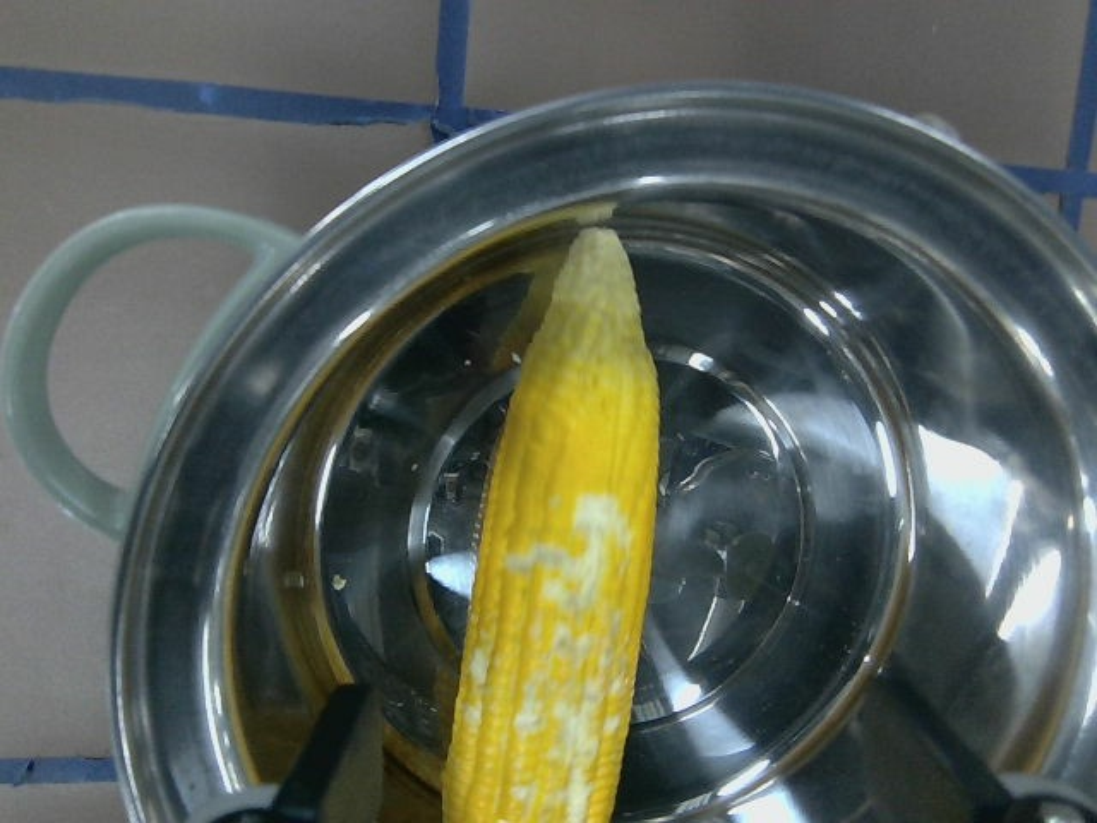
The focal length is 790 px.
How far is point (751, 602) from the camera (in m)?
0.284
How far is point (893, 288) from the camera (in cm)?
20.8
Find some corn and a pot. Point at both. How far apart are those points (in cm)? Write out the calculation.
Corn: at (542, 707), depth ≈ 21.5 cm
Pot: at (809, 539), depth ≈ 27.9 cm
Offset across the image ≈ 9.9 cm
Depth offset = 27.9 - 21.5 = 6.4 cm
Straight-line distance = √(offset across the image² + depth offset²) = √(9.9² + 6.4²) = 11.8 cm
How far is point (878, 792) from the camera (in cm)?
14.0
